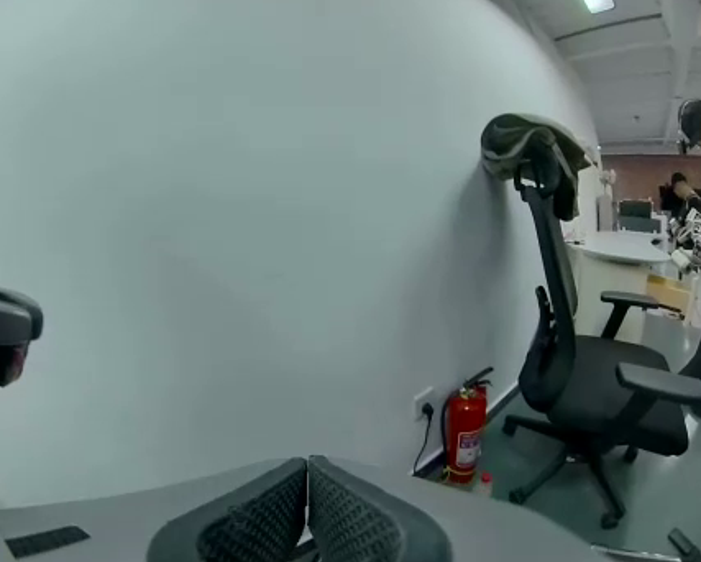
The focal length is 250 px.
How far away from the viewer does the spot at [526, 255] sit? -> Roughly 108.2cm from the viewpoint.
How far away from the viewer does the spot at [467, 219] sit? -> Roughly 81.6cm from the viewpoint.
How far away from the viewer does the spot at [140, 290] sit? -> Roughly 35.5cm from the viewpoint.
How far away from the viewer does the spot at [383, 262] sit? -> Roughly 63.9cm from the viewpoint.
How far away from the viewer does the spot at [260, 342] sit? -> Roughly 48.0cm from the viewpoint.
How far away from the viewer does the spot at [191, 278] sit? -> Roughly 40.5cm from the viewpoint.
